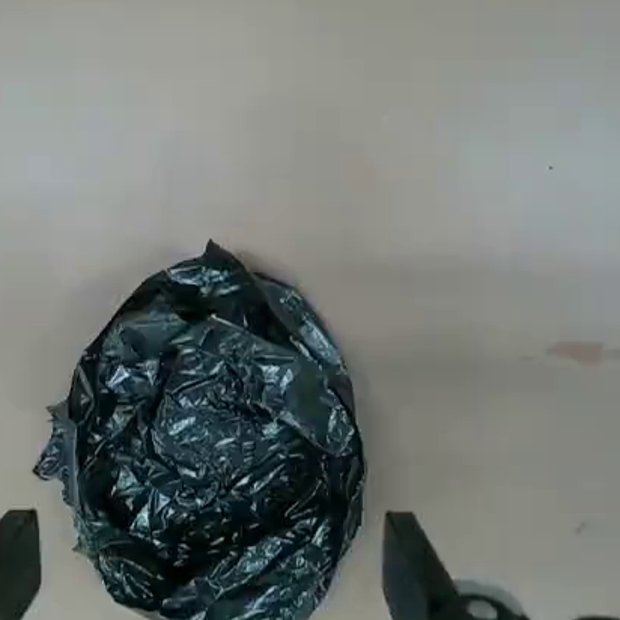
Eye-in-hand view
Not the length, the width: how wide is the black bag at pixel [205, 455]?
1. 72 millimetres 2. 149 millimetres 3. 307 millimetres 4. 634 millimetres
3. 307 millimetres
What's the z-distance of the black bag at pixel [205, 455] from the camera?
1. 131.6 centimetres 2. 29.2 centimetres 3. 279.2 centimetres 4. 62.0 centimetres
4. 62.0 centimetres
